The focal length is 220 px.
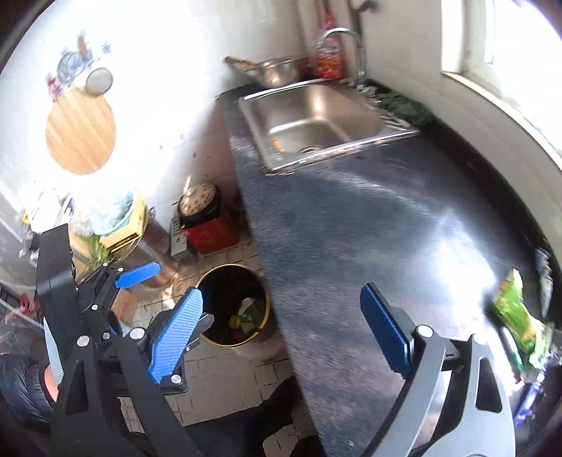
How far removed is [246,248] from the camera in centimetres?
125.6

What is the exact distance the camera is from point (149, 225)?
3.352 ft

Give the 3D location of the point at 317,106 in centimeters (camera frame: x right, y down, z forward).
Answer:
(13.4, -48.4, 73.6)

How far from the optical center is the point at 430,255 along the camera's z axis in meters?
0.268

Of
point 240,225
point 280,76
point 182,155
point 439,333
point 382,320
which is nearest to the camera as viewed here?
point 382,320

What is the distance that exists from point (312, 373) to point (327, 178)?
32.0cm

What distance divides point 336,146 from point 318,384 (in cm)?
42.5

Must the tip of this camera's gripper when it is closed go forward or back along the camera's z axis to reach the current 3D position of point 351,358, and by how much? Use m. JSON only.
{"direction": "forward", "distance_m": 0.091}

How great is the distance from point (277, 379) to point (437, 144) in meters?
1.075

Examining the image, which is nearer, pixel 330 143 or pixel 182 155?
pixel 330 143

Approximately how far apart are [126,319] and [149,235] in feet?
2.003

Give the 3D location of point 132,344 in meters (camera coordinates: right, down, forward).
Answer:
(-0.059, 0.045, 0.061)

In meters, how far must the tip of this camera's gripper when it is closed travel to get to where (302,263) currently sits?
0.176

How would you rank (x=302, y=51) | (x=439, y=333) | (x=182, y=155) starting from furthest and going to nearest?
(x=182, y=155) > (x=302, y=51) > (x=439, y=333)

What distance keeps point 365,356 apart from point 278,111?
81.6 centimetres

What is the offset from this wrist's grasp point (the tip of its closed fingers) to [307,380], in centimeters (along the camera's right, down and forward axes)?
(2.9, 14.5, 8.5)

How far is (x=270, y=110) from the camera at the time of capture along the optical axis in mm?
727

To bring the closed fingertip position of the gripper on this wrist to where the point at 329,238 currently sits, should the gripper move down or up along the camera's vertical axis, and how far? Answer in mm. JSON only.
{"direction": "up", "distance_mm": 24}

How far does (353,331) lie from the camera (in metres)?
0.238

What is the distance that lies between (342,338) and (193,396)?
1.077 meters

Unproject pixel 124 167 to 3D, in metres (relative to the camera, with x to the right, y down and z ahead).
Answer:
(-0.862, -0.340, 0.904)

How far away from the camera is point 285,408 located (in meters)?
0.648

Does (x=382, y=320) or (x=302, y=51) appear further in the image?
(x=302, y=51)

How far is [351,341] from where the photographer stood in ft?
0.762

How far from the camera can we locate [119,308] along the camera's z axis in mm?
987

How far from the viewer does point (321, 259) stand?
0.302 meters

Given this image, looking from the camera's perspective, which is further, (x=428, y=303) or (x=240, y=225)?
(x=240, y=225)
